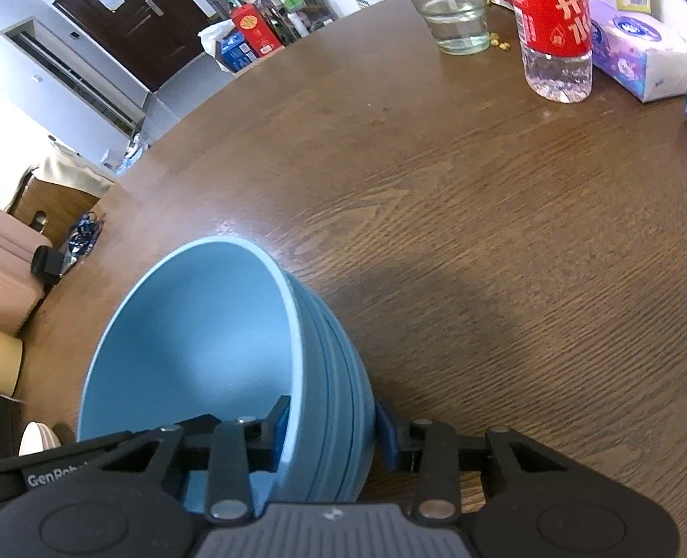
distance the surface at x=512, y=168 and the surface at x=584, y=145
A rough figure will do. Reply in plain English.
Looks like 7 centimeters.

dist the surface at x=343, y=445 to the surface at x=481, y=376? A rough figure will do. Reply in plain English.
Approximately 11 centimeters.

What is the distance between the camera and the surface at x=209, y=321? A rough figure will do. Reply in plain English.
17 centimeters, roughly.

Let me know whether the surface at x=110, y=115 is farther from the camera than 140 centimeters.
Yes

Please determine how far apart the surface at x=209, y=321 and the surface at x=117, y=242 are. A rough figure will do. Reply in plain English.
Around 39 centimeters, point to point.

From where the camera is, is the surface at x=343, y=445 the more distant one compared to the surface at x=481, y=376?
No

